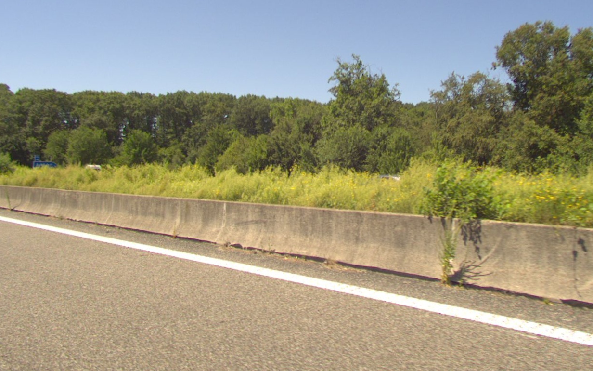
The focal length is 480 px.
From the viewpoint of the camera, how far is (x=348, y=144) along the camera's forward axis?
49.7 meters

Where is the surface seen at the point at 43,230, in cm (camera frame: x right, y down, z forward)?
(-599, 101, 1166)

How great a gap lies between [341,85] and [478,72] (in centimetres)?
1670

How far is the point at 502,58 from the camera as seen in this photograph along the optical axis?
4664 centimetres

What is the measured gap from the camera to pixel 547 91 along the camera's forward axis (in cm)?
4392

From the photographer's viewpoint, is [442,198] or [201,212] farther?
[201,212]

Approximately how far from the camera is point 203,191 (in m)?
11.1

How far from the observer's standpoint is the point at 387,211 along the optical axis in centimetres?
740

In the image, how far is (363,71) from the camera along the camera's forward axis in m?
61.4

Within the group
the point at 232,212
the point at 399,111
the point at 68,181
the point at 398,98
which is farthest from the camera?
the point at 398,98

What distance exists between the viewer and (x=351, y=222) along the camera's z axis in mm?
7018

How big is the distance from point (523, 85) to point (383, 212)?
165 ft

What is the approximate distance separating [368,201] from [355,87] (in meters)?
52.2

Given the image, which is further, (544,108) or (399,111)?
(399,111)

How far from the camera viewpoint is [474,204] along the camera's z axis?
6.10 meters

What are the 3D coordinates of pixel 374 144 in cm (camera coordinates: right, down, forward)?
(819, -420, 4964)

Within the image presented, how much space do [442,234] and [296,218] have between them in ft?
8.15

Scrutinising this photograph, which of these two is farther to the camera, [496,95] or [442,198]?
[496,95]

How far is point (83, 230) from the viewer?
460 inches

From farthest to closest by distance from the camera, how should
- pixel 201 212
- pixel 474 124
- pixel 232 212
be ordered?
1. pixel 474 124
2. pixel 201 212
3. pixel 232 212

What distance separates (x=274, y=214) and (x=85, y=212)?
6.91 metres

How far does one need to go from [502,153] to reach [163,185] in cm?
4174

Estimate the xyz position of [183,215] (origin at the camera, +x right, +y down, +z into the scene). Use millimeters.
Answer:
(-2274, 575, 9862)
